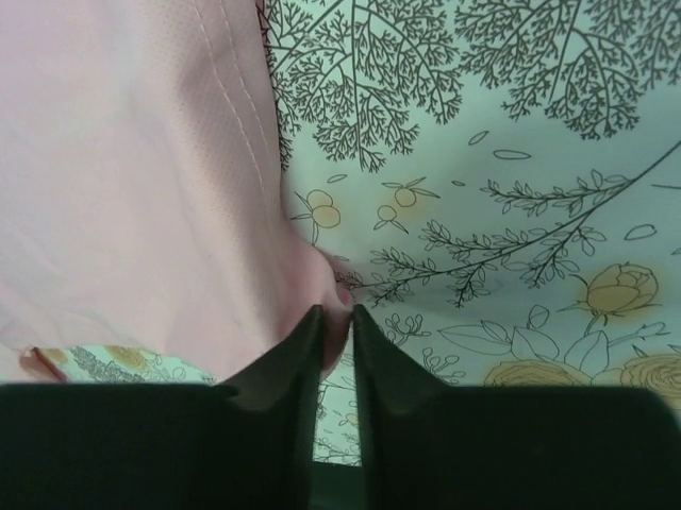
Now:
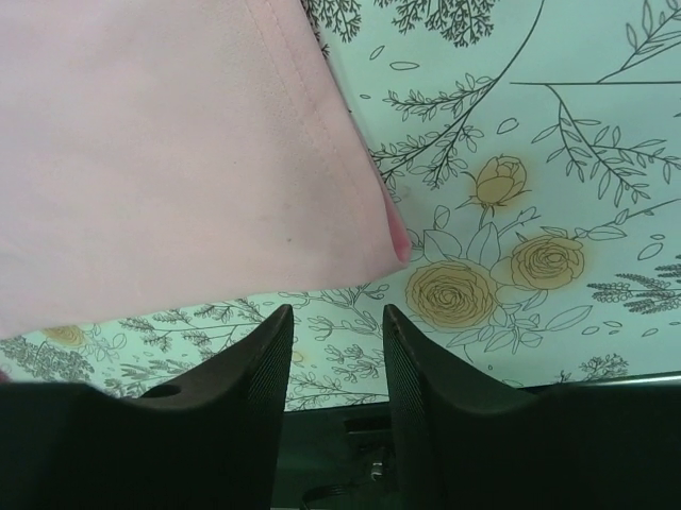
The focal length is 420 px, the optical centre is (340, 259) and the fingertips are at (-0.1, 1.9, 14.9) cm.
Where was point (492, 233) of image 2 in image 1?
[600, 341]
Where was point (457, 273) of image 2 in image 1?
[549, 374]
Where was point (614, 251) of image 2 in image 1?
out of view
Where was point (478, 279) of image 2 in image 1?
[575, 384]
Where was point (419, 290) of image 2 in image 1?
[501, 383]
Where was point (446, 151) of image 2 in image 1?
[553, 250]
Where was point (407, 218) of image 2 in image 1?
[495, 312]
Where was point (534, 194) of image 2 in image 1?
[665, 310]
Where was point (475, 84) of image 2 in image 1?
[602, 183]
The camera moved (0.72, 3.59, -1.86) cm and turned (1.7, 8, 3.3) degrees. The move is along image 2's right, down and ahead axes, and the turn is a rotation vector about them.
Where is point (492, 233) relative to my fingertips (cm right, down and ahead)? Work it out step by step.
Match in image 1: (600, 341)
Lens distortion: small
Without the rotation = (600, 341) rotated by (-1.7, -8, -3.3) degrees = (530, 335)
Shift in y = 335 - 233 = 102 px
Pixels from centre = 335 - 259 = 76 px
Depth = (focal length × move down - pixels from centre × move ahead) / shift = (420 × 3.59 - 76 × (-1.86)) / 102 = (1507.8 - (-141.36)) / 102 = 1649.16 / 102 = 16.2 cm
Right of the camera = (x - centre x) × depth / focal length = (492 - 340) × 16.2 / 420 = 5.9 cm
Down from the camera = (y - centre y) × depth / focal length = (233 - 259) × 16.2 / 420 = -1.0 cm
Offset = (right, down, depth) - fingertips = (5.9, -1.0, 16.2) - (-0.1, 1.9, 14.9) = (6.0, -2.9, 1.3) cm
Would the fingertips close on that exact spot? no
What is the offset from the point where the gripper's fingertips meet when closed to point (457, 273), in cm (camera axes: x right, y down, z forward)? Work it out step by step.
Match in image 1: (549, 374)
Lens distortion: small
Without the rotation = (549, 374) rotated by (-1.7, -8, -3.3) degrees = (488, 370)
Shift in y = 370 - 273 = 97 px
Pixels from centre = 370 - 259 = 111 px
Depth = (focal length × move down - pixels from centre × move ahead) / shift = (420 × 3.59 - 111 × (-1.86)) / 97 = (1507.8 - (-206.46)) / 97 = 1714.26 / 97 = 17.7 cm
Right of the camera = (x - centre x) × depth / focal length = (457 - 340) × 17.7 / 420 = 4.9 cm
Down from the camera = (y - centre y) × depth / focal length = (273 - 259) × 17.7 / 420 = 0.6 cm
Offset = (right, down, depth) - fingertips = (4.9, 0.6, 17.7) - (-0.1, 1.9, 14.9) = (5.0, -1.3, 2.8) cm
Would the fingertips close on that exact spot? no
